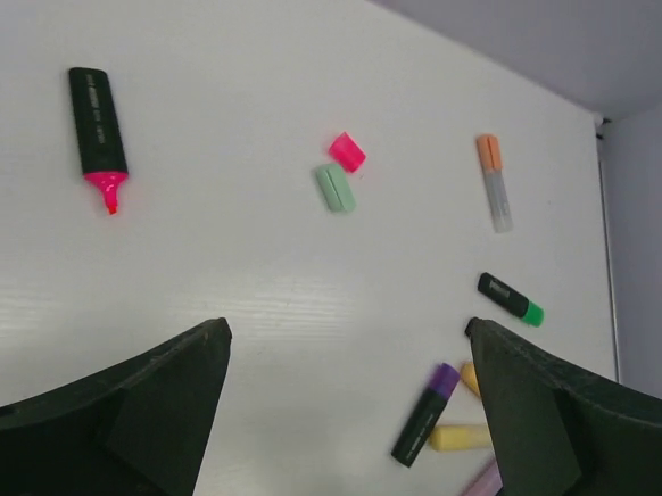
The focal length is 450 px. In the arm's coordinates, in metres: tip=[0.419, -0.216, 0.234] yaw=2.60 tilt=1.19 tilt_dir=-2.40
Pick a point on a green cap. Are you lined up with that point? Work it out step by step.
Green cap: pixel (535, 313)
Spot straight below the gripper: (188, 354)
Error right in the picture ~ 0.393 m
Error up in the picture ~ 0.055 m
Picture right, in the arm's axes = (cos(yaw), sin(yaw)) = (cos(2.60), sin(2.60)) = (-0.857, 0.516)
Picture up, in the arm's axes = (-sin(yaw), cos(yaw)) = (-0.516, -0.857)
Move = error right * picture right + error up * picture up = 0.393 * (-0.857, 0.516) + 0.055 * (-0.516, -0.857) = (-0.365, 0.156) m
Goal = tip + move = (0.419, -0.216) + (-0.365, 0.156) = (0.054, -0.060) m
Length of the move = sqrt((-0.365)**2 + 0.156**2) = 0.397 m
Lined up (within 0.02 m)? 0.397 >= 0.02, so no
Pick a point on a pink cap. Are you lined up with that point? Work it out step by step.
Pink cap: pixel (345, 150)
Spot straight below the gripper: (188, 354)
Error right in the picture ~ 0.117 m
Error up in the picture ~ 0.185 m
Picture right, in the arm's axes = (cos(yaw), sin(yaw)) = (cos(2.60), sin(2.60)) = (-0.857, 0.516)
Picture up, in the arm's axes = (-sin(yaw), cos(yaw)) = (-0.516, -0.857)
Move = error right * picture right + error up * picture up = 0.117 * (-0.857, 0.516) + 0.185 * (-0.516, -0.857) = (-0.196, -0.098) m
Goal = tip + move = (0.419, -0.216) + (-0.196, -0.098) = (0.223, -0.314) m
Length of the move = sqrt((-0.196)**2 + (-0.098)**2) = 0.219 m
Lined up (within 0.02 m)? 0.219 >= 0.02, so no
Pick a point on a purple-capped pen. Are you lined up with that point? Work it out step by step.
Purple-capped pen: pixel (421, 423)
Spot straight below the gripper: (188, 354)
Error right in the picture ~ 0.214 m
Error up in the picture ~ -0.060 m
Picture right, in the arm's axes = (cos(yaw), sin(yaw)) = (cos(2.60), sin(2.60)) = (-0.857, 0.516)
Picture up, in the arm's axes = (-sin(yaw), cos(yaw)) = (-0.516, -0.857)
Move = error right * picture right + error up * picture up = 0.214 * (-0.857, 0.516) + (-0.060) * (-0.516, -0.857) = (-0.152, 0.162) m
Goal = tip + move = (0.419, -0.216) + (-0.152, 0.162) = (0.267, -0.054) m
Length of the move = sqrt((-0.152)**2 + 0.162**2) = 0.222 m
Lined up (within 0.02 m)? 0.222 >= 0.02, so no
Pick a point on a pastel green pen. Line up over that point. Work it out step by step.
Pastel green pen: pixel (330, 175)
Spot straight below the gripper: (188, 354)
Error right in the picture ~ 0.103 m
Error up in the picture ~ 0.157 m
Picture right, in the arm's axes = (cos(yaw), sin(yaw)) = (cos(2.60), sin(2.60)) = (-0.857, 0.516)
Picture up, in the arm's axes = (-sin(yaw), cos(yaw)) = (-0.516, -0.857)
Move = error right * picture right + error up * picture up = 0.103 * (-0.857, 0.516) + 0.157 * (-0.516, -0.857) = (-0.169, -0.081) m
Goal = tip + move = (0.419, -0.216) + (-0.169, -0.081) = (0.250, -0.297) m
Length of the move = sqrt((-0.169)**2 + (-0.081)**2) = 0.187 m
Lined up before the move (within 0.02 m)? 0.187 >= 0.02, so no
